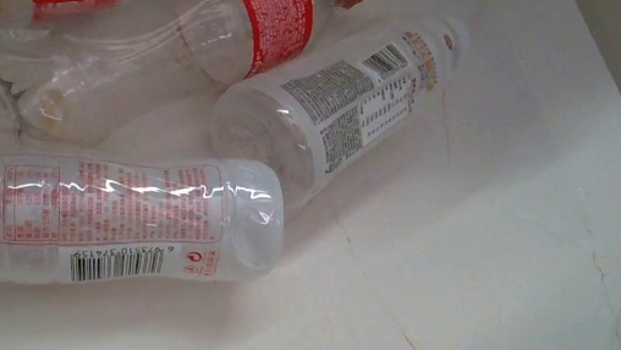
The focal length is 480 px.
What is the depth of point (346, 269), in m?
0.29
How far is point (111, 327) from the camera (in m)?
0.22
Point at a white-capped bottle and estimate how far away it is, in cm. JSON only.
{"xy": [308, 116], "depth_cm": 21.8}
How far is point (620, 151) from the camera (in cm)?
49.3
